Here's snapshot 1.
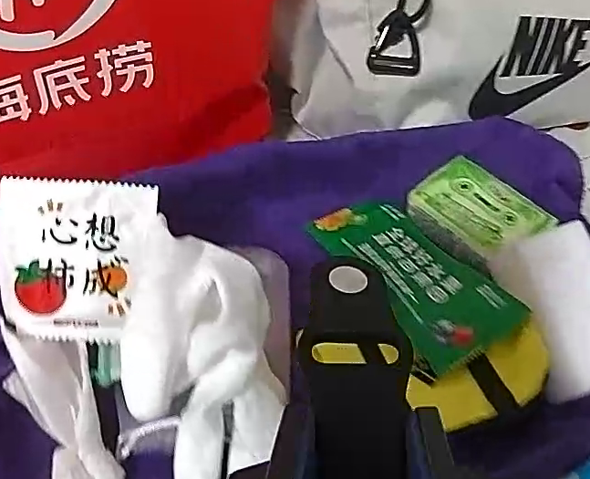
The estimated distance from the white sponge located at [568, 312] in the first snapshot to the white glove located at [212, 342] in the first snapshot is 16.3cm.
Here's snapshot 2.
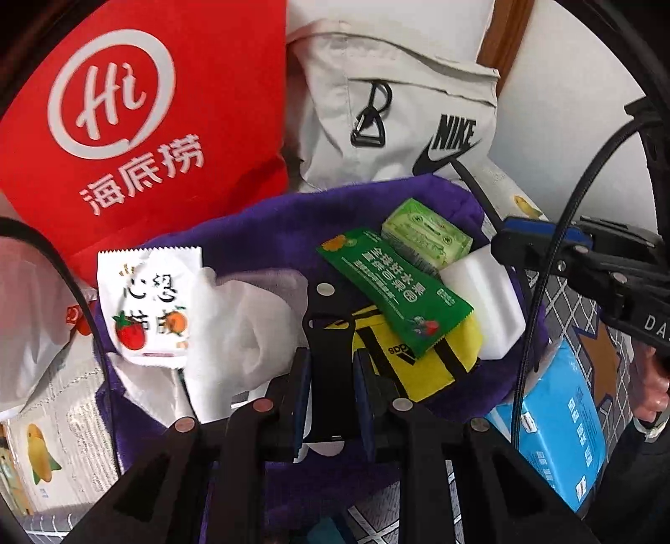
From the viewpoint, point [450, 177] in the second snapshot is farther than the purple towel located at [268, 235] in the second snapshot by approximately 7.9cm.
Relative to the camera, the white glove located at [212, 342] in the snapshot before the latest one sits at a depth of 19.3cm.
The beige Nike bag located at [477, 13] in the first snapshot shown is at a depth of 30.7cm.
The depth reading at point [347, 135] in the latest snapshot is 19.0cm.
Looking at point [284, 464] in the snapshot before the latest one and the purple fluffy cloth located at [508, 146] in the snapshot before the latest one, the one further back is the purple fluffy cloth located at [508, 146] in the snapshot before the latest one.
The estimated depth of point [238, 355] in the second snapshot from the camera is 9.8cm.
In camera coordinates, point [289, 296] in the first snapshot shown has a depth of 28.3cm.
